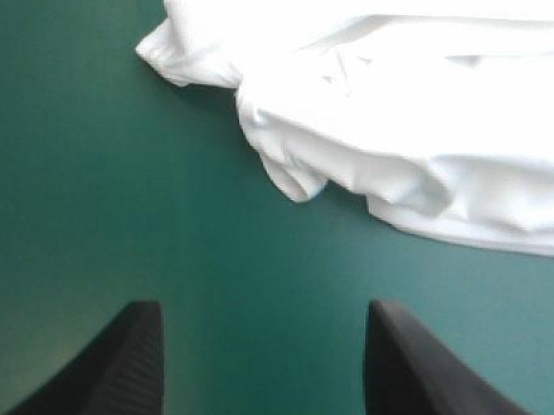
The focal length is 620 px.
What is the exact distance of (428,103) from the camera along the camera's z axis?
0.263 meters

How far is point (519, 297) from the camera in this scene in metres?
0.267

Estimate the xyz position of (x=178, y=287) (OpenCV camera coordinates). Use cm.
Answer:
(-4.4, 3.6, 27.8)

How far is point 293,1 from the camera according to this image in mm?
265

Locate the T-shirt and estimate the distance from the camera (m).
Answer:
[470,73], 0.274 m

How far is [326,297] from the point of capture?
10.75 inches

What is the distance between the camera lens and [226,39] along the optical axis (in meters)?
0.262

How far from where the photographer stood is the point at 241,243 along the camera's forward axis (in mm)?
280

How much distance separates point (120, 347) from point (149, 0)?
0.814ft

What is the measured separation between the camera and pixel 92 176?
0.291 meters

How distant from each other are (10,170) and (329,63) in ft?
0.519

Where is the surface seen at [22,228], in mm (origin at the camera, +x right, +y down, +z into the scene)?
(-119, 10, 289)

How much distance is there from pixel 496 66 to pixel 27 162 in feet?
0.723

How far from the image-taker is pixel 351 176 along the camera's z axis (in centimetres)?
25.5

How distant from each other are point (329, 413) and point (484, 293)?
0.082 m
